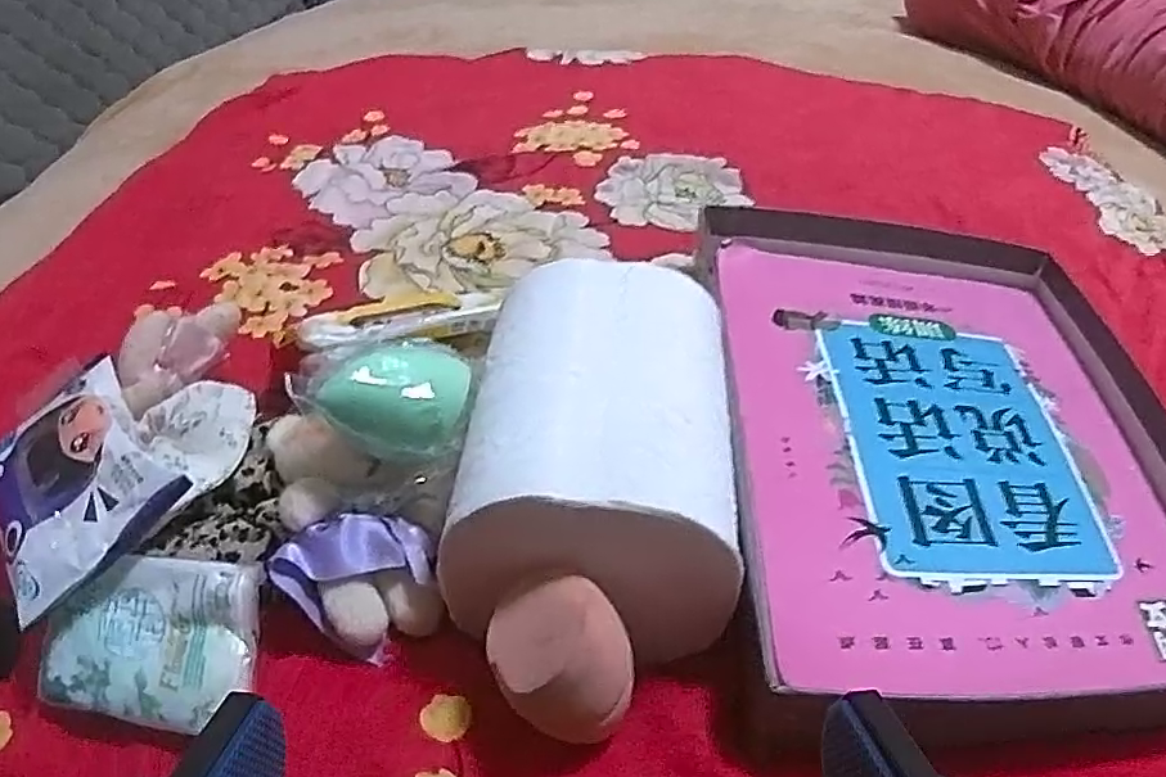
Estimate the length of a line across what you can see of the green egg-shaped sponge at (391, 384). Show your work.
True span ≈ 3.9 cm
Opposite edges: (391, 344), (391, 459)
Span in pixels = 459 - 344 = 115 px
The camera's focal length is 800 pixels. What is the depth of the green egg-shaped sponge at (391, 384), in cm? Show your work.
Depth = focal length · true span / span in pixels = 800 · 3.9 / 115 = 27.1 cm
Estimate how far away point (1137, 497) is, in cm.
29.8
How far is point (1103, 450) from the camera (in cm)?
32.1
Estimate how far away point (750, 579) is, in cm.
23.4
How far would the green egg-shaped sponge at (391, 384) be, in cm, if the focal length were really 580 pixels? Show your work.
Depth = focal length · true span / span in pixels = 580 · 3.9 / 115 = 19.7 cm
